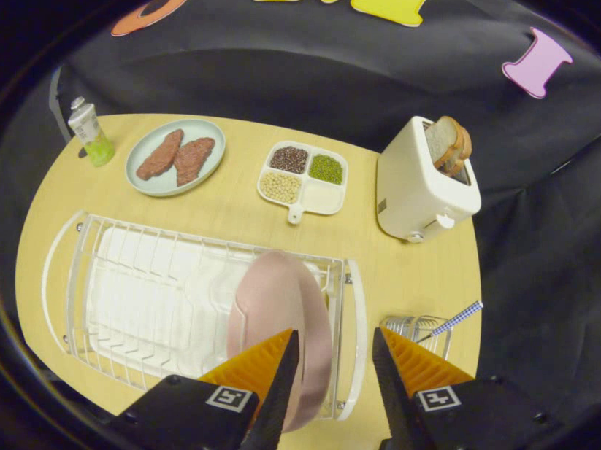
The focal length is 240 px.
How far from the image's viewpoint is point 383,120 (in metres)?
0.517

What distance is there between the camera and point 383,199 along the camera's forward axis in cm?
41.6

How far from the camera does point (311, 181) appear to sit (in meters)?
0.440

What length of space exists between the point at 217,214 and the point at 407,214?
316 mm

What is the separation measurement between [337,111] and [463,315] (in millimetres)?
559

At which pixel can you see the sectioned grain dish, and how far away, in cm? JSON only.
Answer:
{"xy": [304, 176], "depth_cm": 44.2}

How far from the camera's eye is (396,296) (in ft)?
1.218

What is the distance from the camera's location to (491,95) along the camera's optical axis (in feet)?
1.094

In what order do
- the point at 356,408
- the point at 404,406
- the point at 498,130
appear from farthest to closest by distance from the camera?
the point at 498,130
the point at 356,408
the point at 404,406

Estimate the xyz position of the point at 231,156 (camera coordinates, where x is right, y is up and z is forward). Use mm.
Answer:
(-145, 161, 449)

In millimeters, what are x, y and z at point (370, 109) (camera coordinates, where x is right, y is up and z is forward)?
(156, 329, 492)

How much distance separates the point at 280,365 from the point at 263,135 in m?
0.507

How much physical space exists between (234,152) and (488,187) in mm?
836

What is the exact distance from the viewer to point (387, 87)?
42.1cm

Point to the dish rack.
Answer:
(83, 265)

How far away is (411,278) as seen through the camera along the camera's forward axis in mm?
394

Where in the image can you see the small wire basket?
(419, 330)

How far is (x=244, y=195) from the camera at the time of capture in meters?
0.412

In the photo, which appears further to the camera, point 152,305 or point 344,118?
point 344,118

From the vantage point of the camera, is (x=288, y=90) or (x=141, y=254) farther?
(x=288, y=90)
